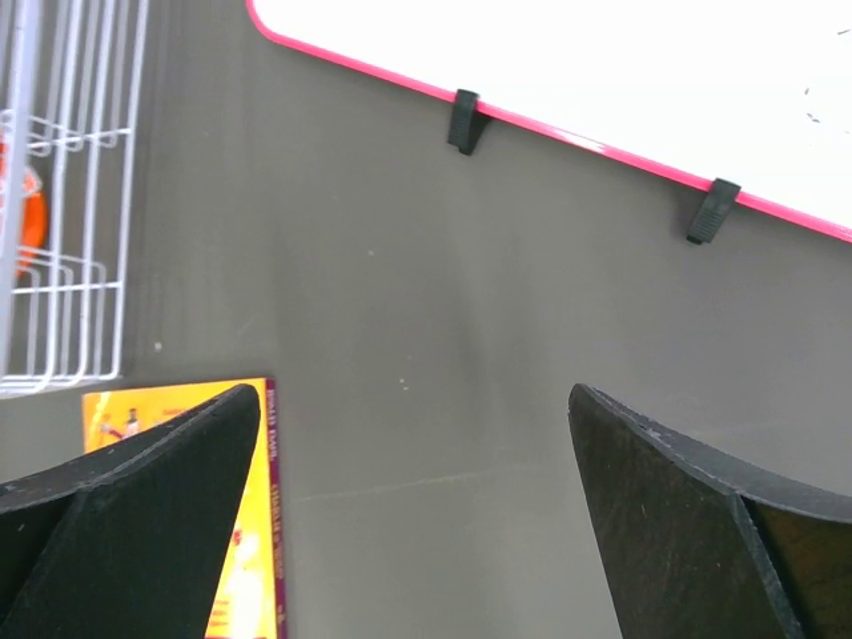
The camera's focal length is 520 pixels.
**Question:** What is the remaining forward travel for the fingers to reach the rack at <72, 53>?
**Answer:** 348mm

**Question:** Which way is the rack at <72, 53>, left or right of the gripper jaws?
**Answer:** left

